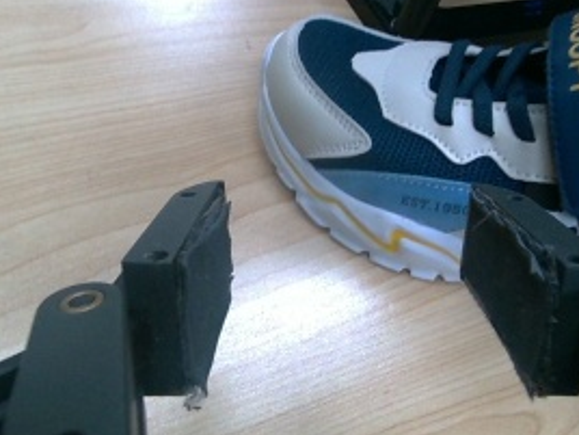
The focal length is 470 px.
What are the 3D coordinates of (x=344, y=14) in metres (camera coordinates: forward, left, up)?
(0.273, -0.032, 0.118)

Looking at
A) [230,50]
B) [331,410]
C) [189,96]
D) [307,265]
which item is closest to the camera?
[331,410]

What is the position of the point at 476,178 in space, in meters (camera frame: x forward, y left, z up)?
(0.158, -0.065, 0.013)

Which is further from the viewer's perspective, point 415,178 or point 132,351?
point 415,178

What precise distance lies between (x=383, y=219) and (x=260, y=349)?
6.5 cm

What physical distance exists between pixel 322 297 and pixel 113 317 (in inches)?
4.68

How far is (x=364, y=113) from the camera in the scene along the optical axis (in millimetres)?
168

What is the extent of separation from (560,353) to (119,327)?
7.0cm

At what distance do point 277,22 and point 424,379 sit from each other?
0.196 m

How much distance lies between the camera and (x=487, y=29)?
0.274 m

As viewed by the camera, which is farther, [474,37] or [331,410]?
[474,37]

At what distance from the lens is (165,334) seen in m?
0.078

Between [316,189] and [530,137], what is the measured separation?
3.09 inches

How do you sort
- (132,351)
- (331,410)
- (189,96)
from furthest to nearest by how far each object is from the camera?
(189,96) → (331,410) → (132,351)

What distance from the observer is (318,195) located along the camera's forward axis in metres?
0.186

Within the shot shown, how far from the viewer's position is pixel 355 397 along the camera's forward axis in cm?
16.4

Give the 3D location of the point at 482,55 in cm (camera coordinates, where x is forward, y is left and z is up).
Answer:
(17.1, -7.2, 6.1)

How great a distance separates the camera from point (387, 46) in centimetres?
18.8

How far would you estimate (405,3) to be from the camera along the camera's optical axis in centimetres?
24.3

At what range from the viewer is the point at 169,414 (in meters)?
0.151

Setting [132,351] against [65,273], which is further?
[65,273]

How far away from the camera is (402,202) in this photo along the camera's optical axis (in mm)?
168

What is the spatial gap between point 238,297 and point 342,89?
3.38 inches
